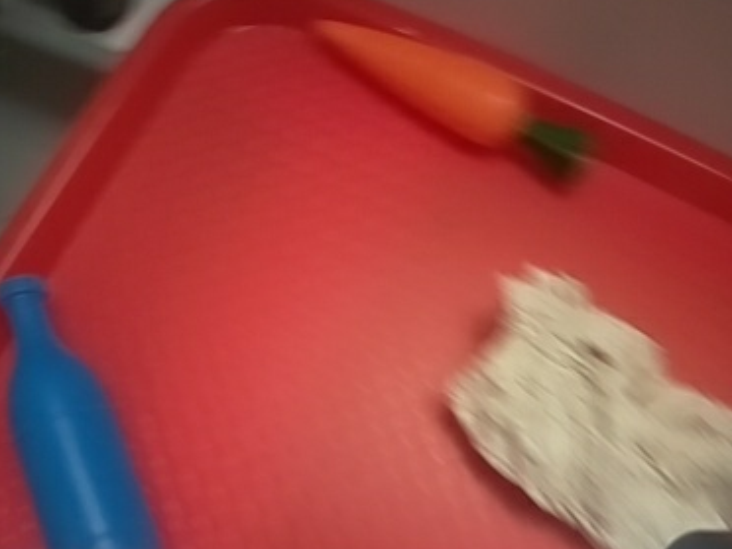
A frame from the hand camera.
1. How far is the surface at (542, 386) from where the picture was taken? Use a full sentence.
Measured from the camera, the surface at (542, 386) is 0.222 meters away.
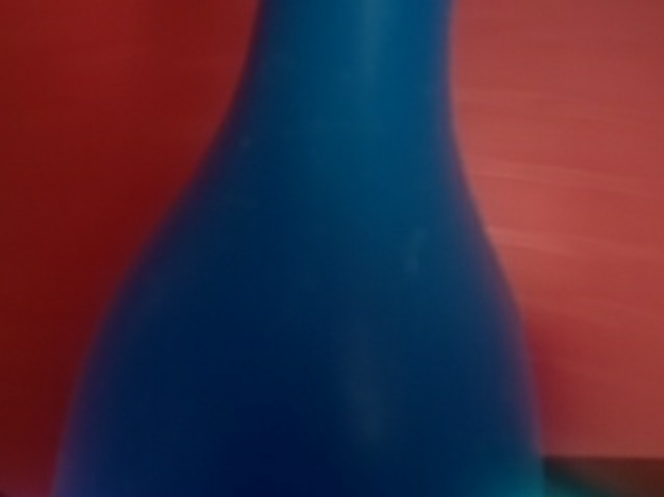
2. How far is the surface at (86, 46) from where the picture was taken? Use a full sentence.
Measured from the camera, the surface at (86, 46) is 0.086 meters away.
